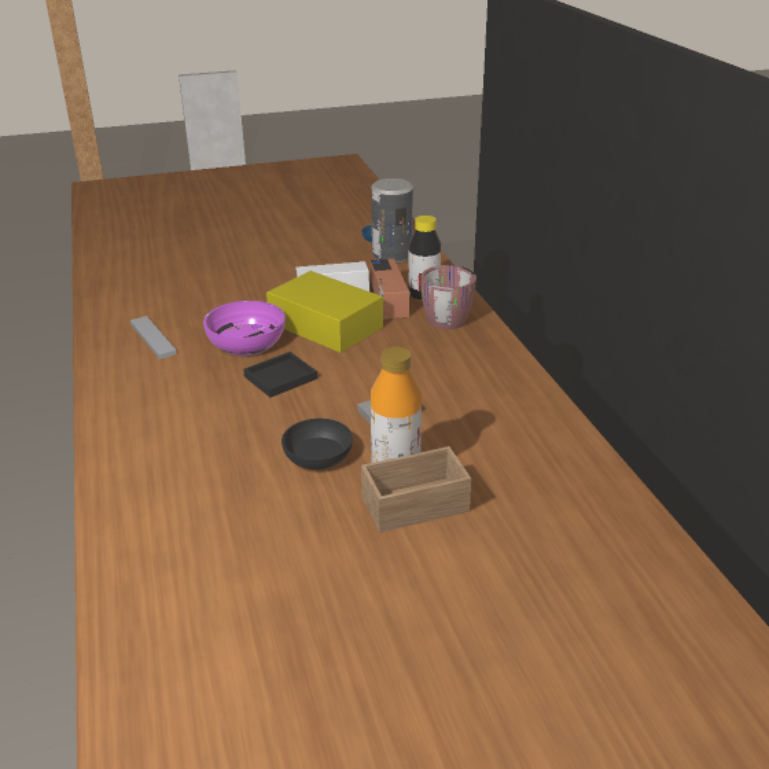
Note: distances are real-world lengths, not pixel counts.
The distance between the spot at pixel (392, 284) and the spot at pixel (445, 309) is 3.9 inches.
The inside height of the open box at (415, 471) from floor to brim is 1.6 inches.
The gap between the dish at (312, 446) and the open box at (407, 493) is 2.0 inches.
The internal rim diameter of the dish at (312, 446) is 2.9 inches.
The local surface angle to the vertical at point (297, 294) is 89°.
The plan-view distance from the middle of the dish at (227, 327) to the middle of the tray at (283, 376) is 4.1 inches.
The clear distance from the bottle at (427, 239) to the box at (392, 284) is 0.6 inches.
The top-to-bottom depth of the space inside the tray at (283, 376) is 0.3 inches.
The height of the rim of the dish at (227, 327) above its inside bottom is 1.2 inches.
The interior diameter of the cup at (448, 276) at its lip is 2.7 inches.
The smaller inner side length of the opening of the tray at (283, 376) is 2.2 inches.
